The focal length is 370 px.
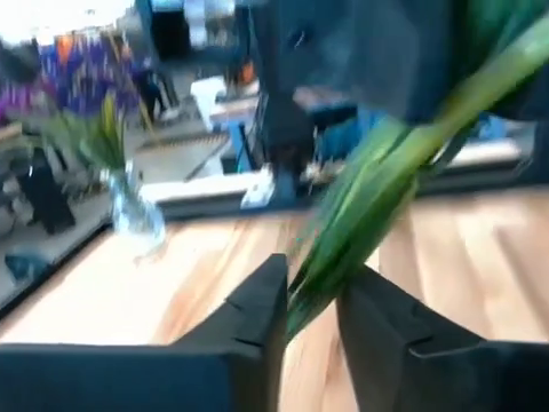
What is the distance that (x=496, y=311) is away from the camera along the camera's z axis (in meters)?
0.325

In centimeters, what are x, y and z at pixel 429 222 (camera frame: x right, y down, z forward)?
(20.2, 2.2, 47.8)

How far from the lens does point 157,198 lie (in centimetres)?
75.6

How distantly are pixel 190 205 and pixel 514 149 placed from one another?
1.768 feet

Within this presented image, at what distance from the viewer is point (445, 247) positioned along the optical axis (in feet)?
1.392

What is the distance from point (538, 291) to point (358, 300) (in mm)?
346

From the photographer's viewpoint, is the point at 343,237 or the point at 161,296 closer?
the point at 343,237

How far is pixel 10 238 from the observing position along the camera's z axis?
10.844 feet

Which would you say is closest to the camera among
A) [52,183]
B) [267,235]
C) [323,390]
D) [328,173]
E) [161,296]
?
[323,390]

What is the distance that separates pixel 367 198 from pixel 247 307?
40mm

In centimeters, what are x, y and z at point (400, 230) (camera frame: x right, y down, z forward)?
(16.4, 3.2, 47.8)

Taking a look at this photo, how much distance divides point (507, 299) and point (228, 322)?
35.6 cm

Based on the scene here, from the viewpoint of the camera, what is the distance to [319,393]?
29.7cm

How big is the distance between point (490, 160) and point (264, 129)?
340mm

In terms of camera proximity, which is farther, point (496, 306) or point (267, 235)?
point (267, 235)

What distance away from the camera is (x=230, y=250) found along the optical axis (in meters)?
0.536

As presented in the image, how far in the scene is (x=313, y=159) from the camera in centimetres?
58.3

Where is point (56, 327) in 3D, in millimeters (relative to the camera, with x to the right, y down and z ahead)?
(-275, 154, 468)

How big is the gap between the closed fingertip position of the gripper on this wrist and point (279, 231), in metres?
0.441

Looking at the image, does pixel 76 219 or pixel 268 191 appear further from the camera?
pixel 76 219

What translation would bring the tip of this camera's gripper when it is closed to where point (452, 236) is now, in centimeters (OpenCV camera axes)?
(20.1, 1.6, 33.0)

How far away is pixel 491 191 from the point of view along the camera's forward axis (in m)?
0.503

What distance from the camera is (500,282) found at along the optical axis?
35.7 cm

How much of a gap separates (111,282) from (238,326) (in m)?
0.533

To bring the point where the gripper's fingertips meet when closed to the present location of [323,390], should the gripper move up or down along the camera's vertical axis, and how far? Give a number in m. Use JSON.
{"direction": "down", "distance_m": 0.130}

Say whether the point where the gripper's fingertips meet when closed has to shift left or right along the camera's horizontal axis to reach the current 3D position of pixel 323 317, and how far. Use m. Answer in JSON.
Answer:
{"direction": "right", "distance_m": 0.037}

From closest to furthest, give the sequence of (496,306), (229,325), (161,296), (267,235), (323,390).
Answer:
(229,325) < (323,390) < (496,306) < (161,296) < (267,235)
